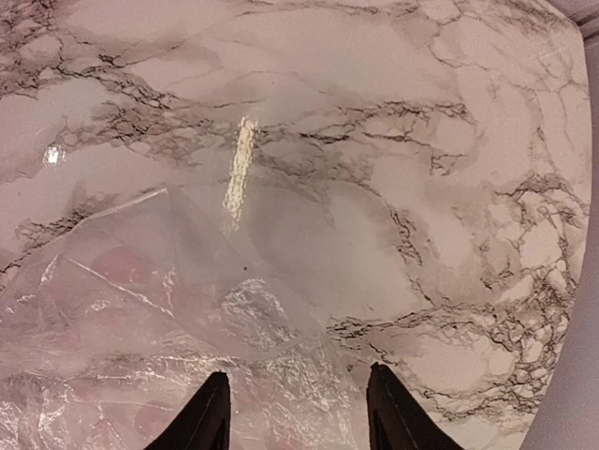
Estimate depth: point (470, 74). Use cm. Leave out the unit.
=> 20.1
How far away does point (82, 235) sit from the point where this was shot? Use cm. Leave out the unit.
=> 17.8
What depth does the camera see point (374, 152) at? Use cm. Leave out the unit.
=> 19.5
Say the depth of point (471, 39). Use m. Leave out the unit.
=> 0.201
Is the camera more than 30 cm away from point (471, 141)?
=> no
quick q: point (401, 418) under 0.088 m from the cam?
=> yes
